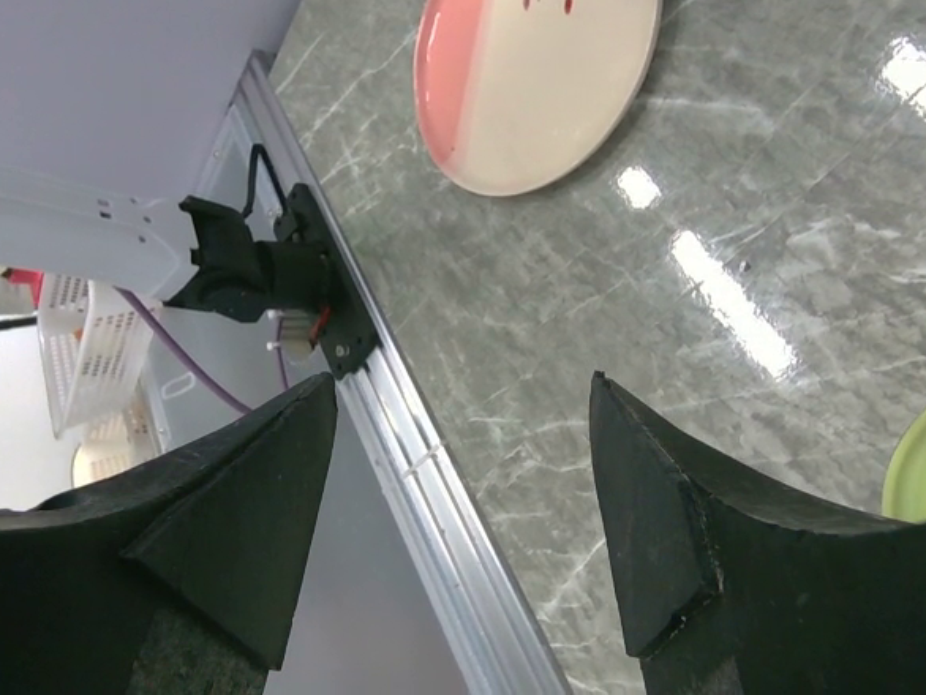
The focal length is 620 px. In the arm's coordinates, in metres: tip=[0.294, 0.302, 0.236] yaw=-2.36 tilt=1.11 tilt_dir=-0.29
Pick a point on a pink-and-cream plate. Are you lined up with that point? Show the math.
Pink-and-cream plate: pixel (538, 27)
Where the gripper would land if it went straight down: (789, 359)
Gap right in the image ≈ -0.148 m
Gap up in the image ≈ 0.213 m
Image right, in the arm's axes = (cos(yaw), sin(yaw)) = (cos(-2.36), sin(-2.36)) = (-0.710, -0.704)
Image up, in the arm's axes = (-sin(yaw), cos(yaw)) = (0.704, -0.710)
Move = gap right × image right + gap up × image up = -0.148 × (-0.710, -0.704) + 0.213 × (0.704, -0.710) = (0.255, -0.047) m
New position = tip + move = (0.294, 0.302) + (0.255, -0.047) = (0.549, 0.255) m
Length of the move = √(0.255² + (-0.047)²) = 0.259 m
Lined up (within 0.02 m)? 0.259 ≥ 0.02, so no
